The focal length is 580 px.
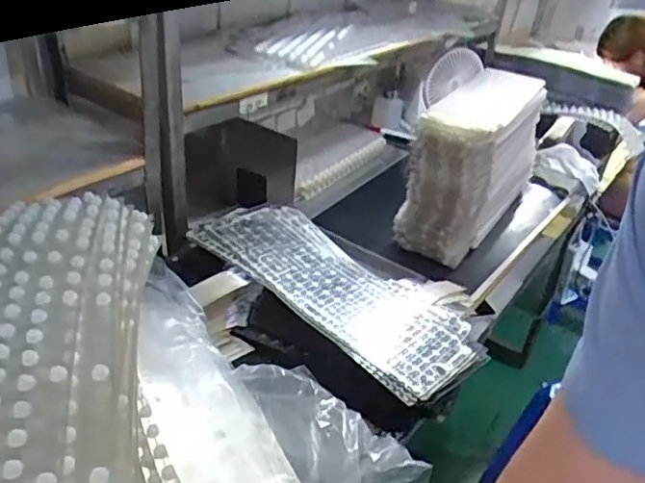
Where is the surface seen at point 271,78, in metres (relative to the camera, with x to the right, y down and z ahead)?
(-0.099, -0.319, 1.139)

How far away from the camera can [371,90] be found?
1.991 metres

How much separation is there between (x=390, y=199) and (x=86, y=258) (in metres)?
1.050

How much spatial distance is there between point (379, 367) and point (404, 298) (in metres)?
0.153

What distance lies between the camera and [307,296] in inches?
29.76

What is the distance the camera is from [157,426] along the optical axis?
0.456 meters

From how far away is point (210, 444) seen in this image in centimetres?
48.3

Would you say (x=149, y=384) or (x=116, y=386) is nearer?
(x=116, y=386)

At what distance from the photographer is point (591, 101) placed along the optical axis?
1701mm

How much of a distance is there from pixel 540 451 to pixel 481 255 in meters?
0.803

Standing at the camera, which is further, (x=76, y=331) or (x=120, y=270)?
(x=120, y=270)

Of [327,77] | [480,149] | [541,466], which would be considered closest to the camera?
[541,466]

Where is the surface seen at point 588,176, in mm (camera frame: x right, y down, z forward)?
(684, -167, 1497)

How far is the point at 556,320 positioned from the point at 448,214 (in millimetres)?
1418

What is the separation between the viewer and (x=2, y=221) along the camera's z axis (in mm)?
523

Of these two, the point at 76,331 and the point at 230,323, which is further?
the point at 230,323

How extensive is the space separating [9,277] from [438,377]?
0.436 m

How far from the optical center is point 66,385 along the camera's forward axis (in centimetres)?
37.2

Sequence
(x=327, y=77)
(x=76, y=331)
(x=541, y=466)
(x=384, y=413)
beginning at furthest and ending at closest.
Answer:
(x=327, y=77), (x=384, y=413), (x=76, y=331), (x=541, y=466)

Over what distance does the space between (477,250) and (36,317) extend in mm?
869

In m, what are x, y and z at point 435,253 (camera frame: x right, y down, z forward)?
(0.202, 0.021, 1.039)

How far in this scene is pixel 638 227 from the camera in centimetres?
29.3

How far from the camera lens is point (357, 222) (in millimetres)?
1322
